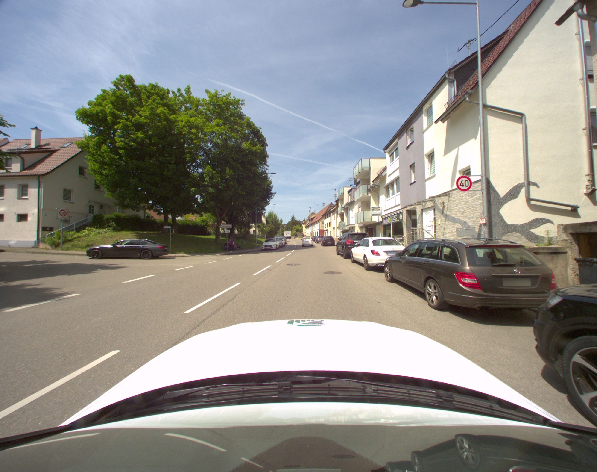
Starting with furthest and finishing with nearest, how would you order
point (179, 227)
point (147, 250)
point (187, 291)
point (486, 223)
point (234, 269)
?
point (179, 227) → point (147, 250) → point (234, 269) → point (486, 223) → point (187, 291)

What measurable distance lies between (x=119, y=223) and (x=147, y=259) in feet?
38.3

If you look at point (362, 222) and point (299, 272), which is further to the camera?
point (362, 222)

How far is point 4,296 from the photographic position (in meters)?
6.24

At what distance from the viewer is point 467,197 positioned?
9450 mm

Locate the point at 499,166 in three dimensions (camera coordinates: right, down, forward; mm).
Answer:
(7478, -2553, 8472)

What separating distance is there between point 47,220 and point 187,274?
21.4 m

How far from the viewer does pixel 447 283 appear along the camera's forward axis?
4209mm

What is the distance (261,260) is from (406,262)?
11.0 m

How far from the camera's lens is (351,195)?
3344 centimetres

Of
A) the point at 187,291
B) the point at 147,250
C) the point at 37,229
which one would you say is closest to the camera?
the point at 187,291

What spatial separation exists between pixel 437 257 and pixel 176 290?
22.6 feet

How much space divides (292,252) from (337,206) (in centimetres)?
2716

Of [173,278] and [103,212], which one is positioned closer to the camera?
[173,278]

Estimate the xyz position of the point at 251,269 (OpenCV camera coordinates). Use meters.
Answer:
(-2.53, 1.66, 10.98)

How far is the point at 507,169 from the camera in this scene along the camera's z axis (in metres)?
8.45

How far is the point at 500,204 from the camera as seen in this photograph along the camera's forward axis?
8.44 metres

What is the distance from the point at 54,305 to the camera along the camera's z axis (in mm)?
5302

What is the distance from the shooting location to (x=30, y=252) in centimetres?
1715

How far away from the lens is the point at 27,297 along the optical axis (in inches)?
244

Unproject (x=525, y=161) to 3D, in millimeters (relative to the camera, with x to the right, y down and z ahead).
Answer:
(8288, -2669, 8296)

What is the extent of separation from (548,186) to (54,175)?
3493cm

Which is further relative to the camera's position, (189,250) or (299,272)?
(189,250)
